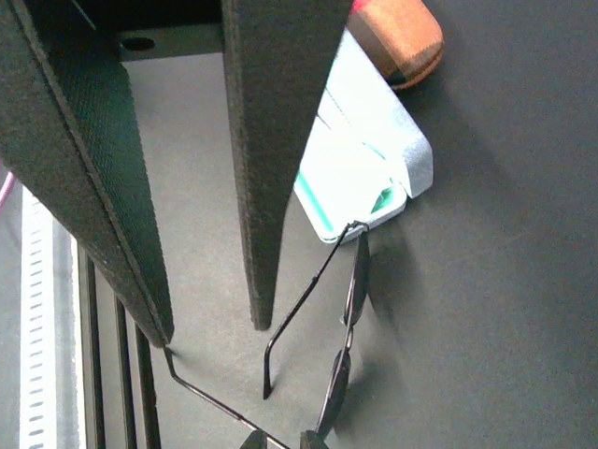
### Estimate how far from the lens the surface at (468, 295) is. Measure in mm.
265 mm

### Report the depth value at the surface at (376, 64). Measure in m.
0.299 m

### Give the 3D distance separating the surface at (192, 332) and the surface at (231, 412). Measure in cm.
6.8 cm

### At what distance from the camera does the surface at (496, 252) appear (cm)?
26.7 cm

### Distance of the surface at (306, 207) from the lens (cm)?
30.1 cm

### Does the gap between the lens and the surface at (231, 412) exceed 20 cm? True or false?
True

